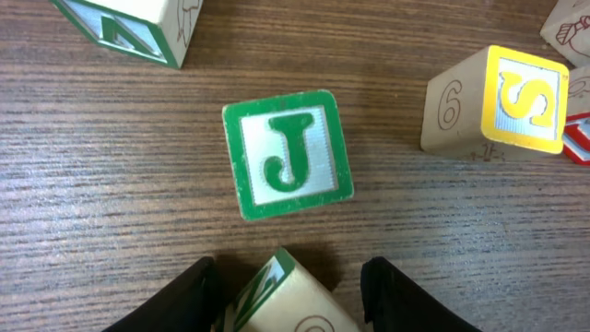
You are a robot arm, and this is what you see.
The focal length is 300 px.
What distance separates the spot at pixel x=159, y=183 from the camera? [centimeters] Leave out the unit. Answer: 10.5
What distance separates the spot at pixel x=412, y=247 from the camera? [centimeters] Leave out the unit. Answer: 11.9
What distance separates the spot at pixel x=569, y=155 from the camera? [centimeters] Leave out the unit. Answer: 13.1
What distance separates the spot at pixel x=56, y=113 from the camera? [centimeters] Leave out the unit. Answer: 10.1
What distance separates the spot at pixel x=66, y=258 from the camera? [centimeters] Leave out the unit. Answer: 9.8
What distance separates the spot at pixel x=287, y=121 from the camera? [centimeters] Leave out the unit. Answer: 7.9
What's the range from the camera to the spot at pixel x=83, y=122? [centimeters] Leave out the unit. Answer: 10.3
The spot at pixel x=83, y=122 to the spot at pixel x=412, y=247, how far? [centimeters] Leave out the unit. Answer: 13.1
